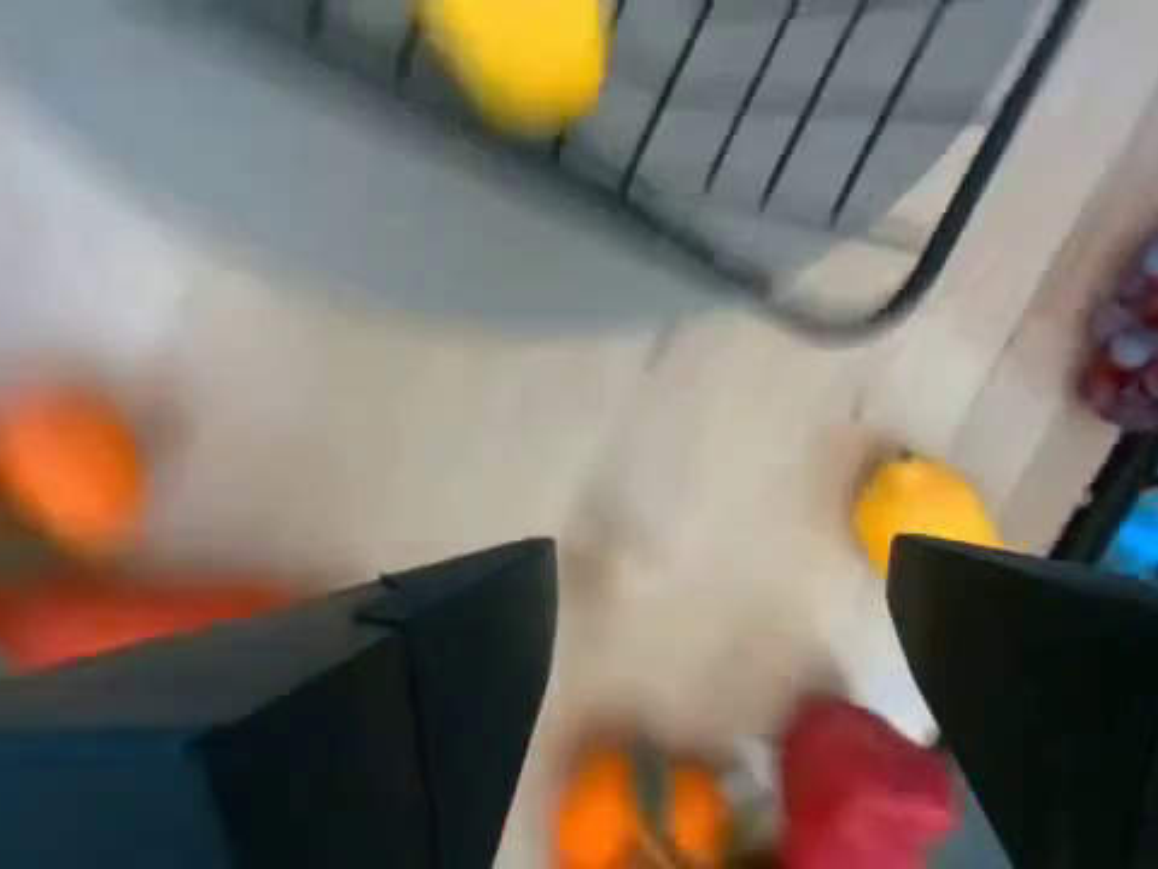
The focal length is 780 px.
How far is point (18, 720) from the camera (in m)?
0.042
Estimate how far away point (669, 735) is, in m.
0.350
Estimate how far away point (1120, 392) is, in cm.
32.6
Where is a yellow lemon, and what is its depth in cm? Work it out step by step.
Location: (917, 498)
Endpoints: (855, 525), (978, 496)
Apparent size = sqrt((978 - 855)^2 + (525 - 496)^2) = 126 px
Real size: about 4.8 cm
Depth = focal length * real size / apparent size = 780 * 4.8 / 126 = 29.7 cm
